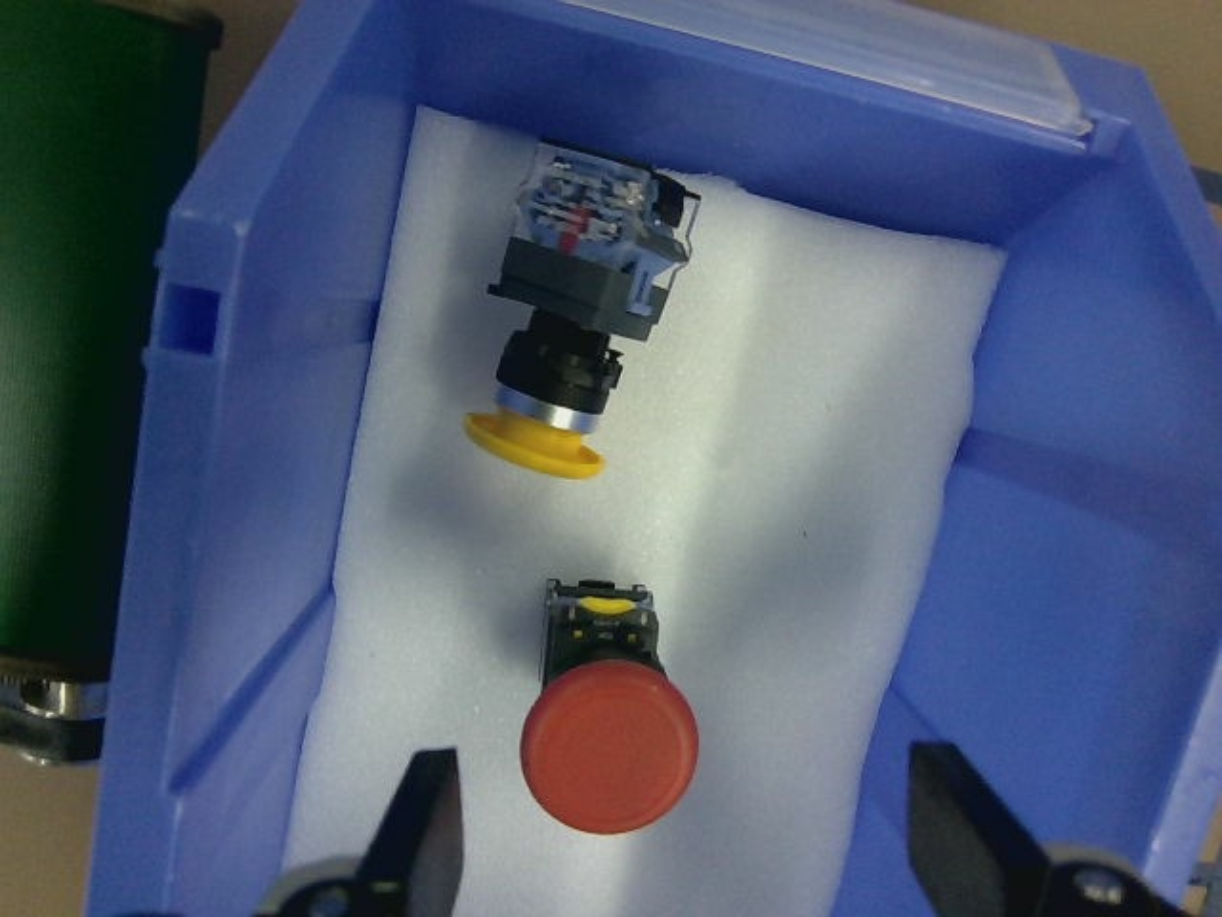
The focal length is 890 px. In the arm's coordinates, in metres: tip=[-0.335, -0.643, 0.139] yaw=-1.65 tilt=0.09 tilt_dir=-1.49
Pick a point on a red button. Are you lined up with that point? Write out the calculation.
Red button: pixel (608, 736)
Spot straight below the gripper: (658, 717)
Gap right in the image ≈ -0.011 m
Gap up in the image ≈ -0.004 m
Image right, in the arm's axes = (cos(yaw), sin(yaw)) = (cos(-1.65), sin(-1.65)) = (-0.079, -0.997)
Image up, in the arm's axes = (-sin(yaw), cos(yaw)) = (0.997, -0.079)
Move = gap right × image right + gap up × image up = -0.011 × (-0.079, -0.997) + (-0.004) × (0.997, -0.079) = (-0.003, 0.011) m
Goal = tip + move = (-0.335, -0.643) + (-0.003, 0.011) = (-0.338, -0.632) m
Length of the move = √((-0.003)² + 0.011²) = 0.011 m
Lined up (within 0.02 m)? 0.011 < 0.02, so yes
